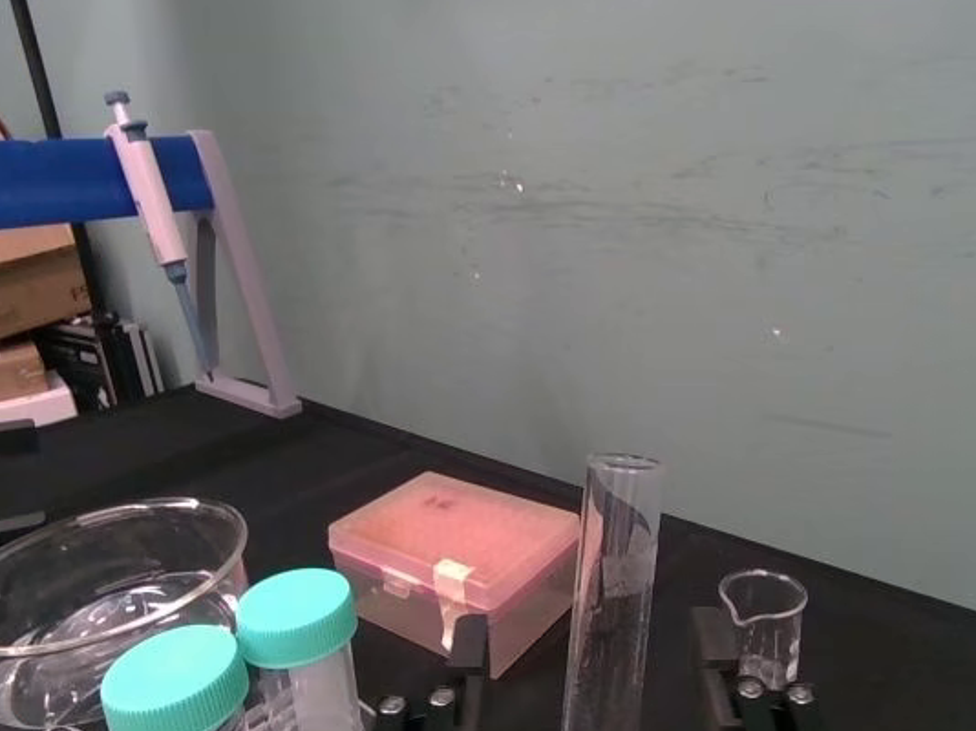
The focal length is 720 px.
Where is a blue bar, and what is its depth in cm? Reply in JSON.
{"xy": [15, 183], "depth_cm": 55.7}
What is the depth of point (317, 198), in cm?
111.5
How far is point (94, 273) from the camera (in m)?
1.12
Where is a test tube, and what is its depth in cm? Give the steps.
Location: (620, 501)
Edge pixels: (573, 618), (647, 625)
Apparent span = sqrt((647 - 573)^2 + (625 - 618)^2) = 74 px
Physical span: about 1.7 cm
Depth = focal length * physical span / apparent span = 720 * 1.7 / 74 = 16.5 cm
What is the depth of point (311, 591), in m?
0.22
